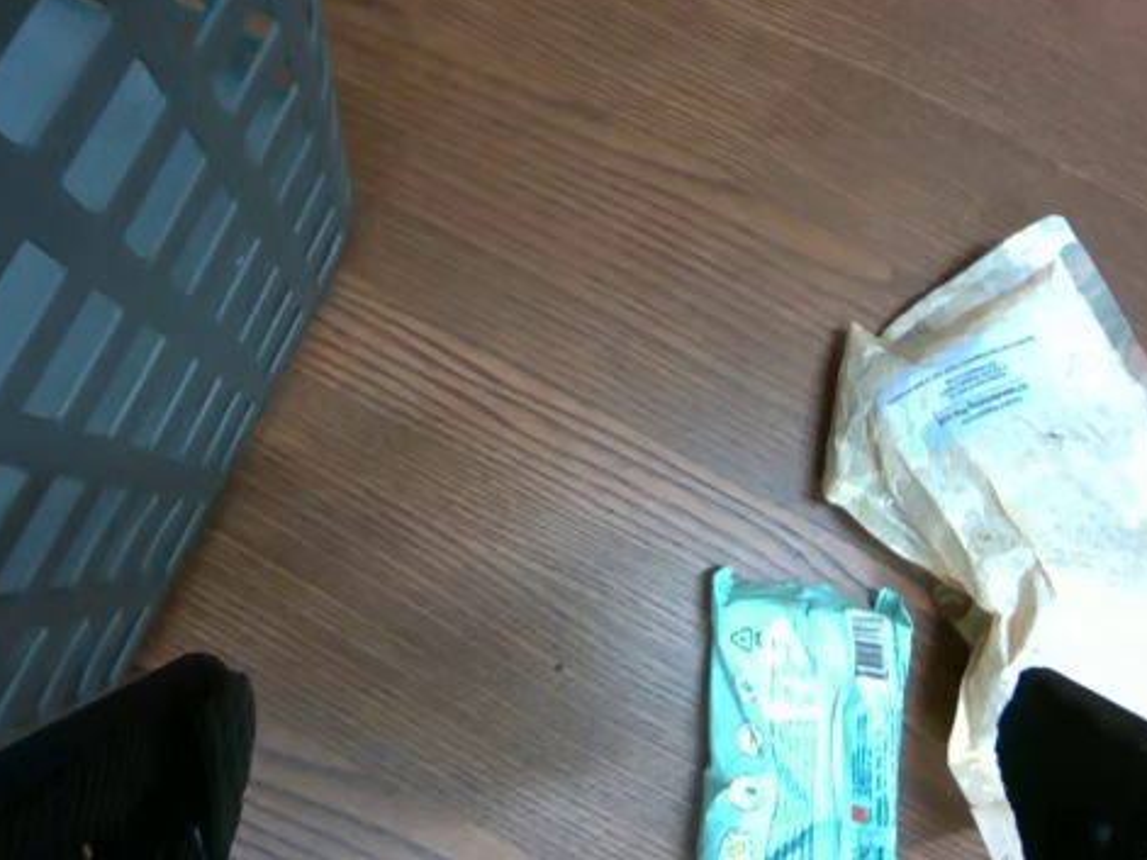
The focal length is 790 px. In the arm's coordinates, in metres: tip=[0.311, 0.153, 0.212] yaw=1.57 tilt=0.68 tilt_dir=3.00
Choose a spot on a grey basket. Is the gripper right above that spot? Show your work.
Grey basket: at (91, 176)
Spot straight below the gripper: (549, 629)
Offset right in the picture ≈ -0.089 m
Offset up in the picture ≈ 0.084 m
Picture right, in the arm's axes = (cos(yaw), sin(yaw)) = (cos(1.57), sin(1.57)) = (0.001, 1.000)
Picture up, in the arm's axes = (-sin(yaw), cos(yaw)) = (-1.000, 0.001)
Move = offset right × picture right + offset up × picture up = -0.089 × (0.001, 1.000) + 0.084 × (-1.000, 0.001) = (-0.084, -0.089) m
New position = tip + move = (0.311, 0.153) + (-0.084, -0.089) = (0.227, 0.064) m
Length of the move = √((-0.084)² + (-0.089)²) = 0.122 m
Lined up (within 0.02 m)? 0.122 ≥ 0.02, so no
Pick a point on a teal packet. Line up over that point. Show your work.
Teal packet: at (812, 654)
Spot straight below the gripper: (549, 629)
Offset right in the picture ≈ 0.098 m
Offset up in the picture ≈ -0.008 m
Picture right, in the arm's axes = (cos(yaw), sin(yaw)) = (cos(1.57), sin(1.57)) = (0.001, 1.000)
Picture up, in the arm's axes = (-sin(yaw), cos(yaw)) = (-1.000, 0.001)
Move = offset right × picture right + offset up × picture up = 0.098 × (0.001, 1.000) + (-0.008) × (-1.000, 0.001) = (0.008, 0.098) m
New position = tip + move = (0.311, 0.153) + (0.008, 0.098) = (0.319, 0.251) m
Length of the move = √(0.008² + 0.098²) = 0.098 m
Already lined up (within 0.02 m)? 0.098 ≥ 0.02, so no
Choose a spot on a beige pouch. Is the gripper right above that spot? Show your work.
Beige pouch: at (1028, 468)
Spot straight below the gripper: (549, 629)
Offset right in the picture ≈ 0.173 m
Offset up in the picture ≈ 0.060 m
Picture right, in the arm's axes = (cos(yaw), sin(yaw)) = (cos(1.57), sin(1.57)) = (0.001, 1.000)
Picture up, in the arm's axes = (-sin(yaw), cos(yaw)) = (-1.000, 0.001)
Move = offset right × picture right + offset up × picture up = 0.173 × (0.001, 1.000) + 0.060 × (-1.000, 0.001) = (-0.060, 0.173) m
New position = tip + move = (0.311, 0.153) + (-0.060, 0.173) = (0.251, 0.326) m
Length of the move = √((-0.060)² + 0.173²) = 0.183 m
Lined up (within 0.02 m)? 0.183 ≥ 0.02, so no
